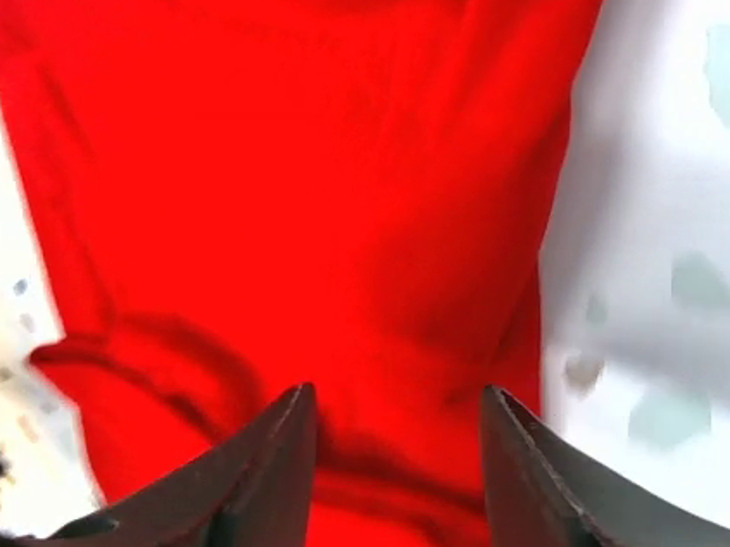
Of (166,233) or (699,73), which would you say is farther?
(166,233)

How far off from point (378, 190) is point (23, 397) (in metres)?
0.295

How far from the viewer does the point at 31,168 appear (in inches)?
10.02

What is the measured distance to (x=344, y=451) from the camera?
19.9cm

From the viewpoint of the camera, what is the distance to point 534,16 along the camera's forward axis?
127 millimetres

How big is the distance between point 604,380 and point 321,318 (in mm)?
77

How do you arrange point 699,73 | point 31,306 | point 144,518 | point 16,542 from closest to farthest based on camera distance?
1. point 16,542
2. point 144,518
3. point 699,73
4. point 31,306

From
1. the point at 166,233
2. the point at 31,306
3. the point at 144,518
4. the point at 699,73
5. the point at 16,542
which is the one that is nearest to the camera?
the point at 16,542

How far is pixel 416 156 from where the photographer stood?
0.504 ft

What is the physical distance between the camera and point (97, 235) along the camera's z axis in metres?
0.240

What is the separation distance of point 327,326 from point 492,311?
0.051 m

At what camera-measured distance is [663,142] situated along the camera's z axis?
0.426 ft

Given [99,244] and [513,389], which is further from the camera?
[99,244]

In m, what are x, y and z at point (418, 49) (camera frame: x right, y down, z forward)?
(0.012, -0.048, 0.148)

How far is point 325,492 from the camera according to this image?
0.201 metres

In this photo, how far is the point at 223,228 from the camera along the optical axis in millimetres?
202

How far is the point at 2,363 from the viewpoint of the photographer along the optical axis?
0.370 m

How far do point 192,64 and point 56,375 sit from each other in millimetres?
159

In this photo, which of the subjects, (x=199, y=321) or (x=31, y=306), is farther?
(x=31, y=306)

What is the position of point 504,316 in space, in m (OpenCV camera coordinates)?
(0.033, 0.010, 0.158)

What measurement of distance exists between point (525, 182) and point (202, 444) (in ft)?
0.499

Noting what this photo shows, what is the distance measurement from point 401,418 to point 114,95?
0.128 m

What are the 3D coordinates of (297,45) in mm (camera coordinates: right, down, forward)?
(-16, -54, 167)
